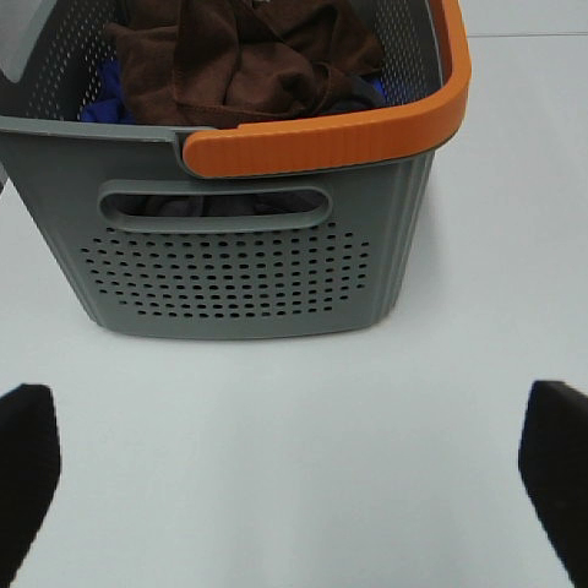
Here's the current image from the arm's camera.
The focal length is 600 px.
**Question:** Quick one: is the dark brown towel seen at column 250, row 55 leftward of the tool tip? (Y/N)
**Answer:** Y

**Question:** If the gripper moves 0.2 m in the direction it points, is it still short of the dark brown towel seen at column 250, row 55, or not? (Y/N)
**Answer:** Y

